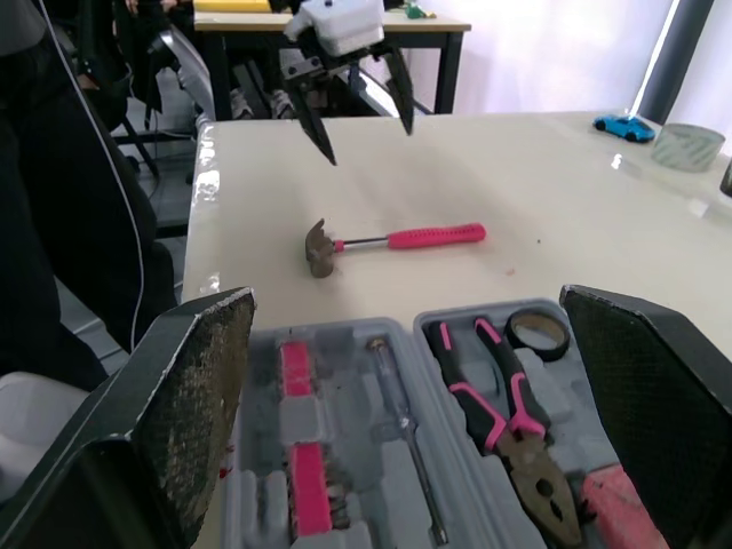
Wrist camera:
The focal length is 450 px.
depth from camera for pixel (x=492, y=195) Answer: about 20.9 inches
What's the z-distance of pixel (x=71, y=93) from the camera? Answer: about 22.9 inches
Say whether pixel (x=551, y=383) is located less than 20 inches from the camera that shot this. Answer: yes
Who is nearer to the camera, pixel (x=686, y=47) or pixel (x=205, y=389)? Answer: pixel (x=205, y=389)
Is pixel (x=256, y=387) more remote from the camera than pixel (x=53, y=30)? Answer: no
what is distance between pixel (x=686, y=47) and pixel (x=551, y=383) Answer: about 32.1 inches
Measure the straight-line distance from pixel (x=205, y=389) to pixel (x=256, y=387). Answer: about 8.7 inches
